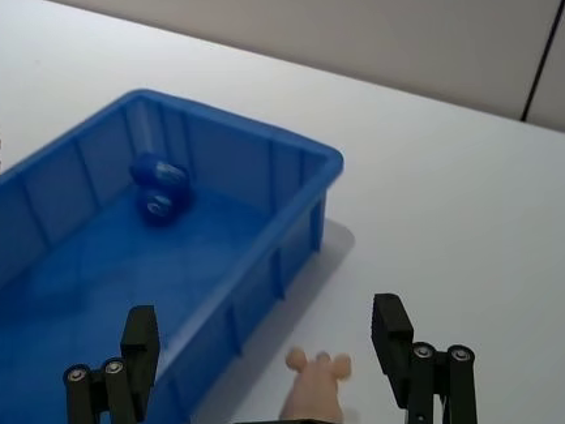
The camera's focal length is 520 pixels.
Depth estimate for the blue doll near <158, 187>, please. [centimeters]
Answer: 36.3 centimeters
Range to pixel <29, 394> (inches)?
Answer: 10.9 inches
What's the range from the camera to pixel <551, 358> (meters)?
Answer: 0.300 meters
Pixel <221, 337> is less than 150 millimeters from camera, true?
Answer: no
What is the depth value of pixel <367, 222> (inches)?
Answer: 15.0 inches
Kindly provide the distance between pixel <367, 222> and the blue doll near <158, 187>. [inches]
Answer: 6.0 inches
